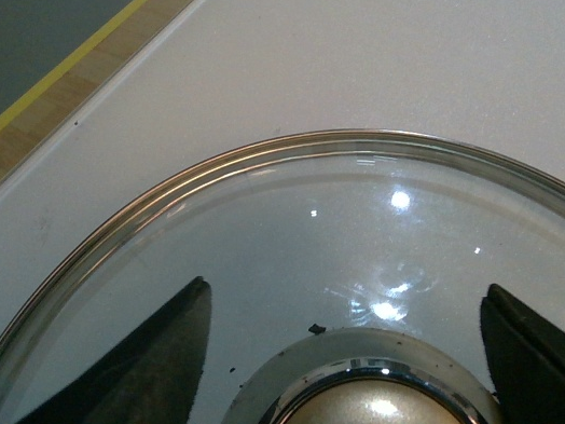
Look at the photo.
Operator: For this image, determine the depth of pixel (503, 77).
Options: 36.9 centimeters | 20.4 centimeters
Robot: 20.4 centimeters
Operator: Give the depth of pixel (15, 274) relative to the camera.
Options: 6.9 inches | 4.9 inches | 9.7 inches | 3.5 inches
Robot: 6.9 inches
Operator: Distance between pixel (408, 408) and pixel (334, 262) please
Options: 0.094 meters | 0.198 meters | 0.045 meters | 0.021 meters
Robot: 0.094 meters
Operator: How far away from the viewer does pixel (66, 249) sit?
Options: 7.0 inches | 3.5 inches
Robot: 7.0 inches
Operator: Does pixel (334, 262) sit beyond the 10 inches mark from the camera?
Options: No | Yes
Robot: No
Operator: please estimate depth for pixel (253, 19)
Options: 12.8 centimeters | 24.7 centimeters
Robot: 24.7 centimeters
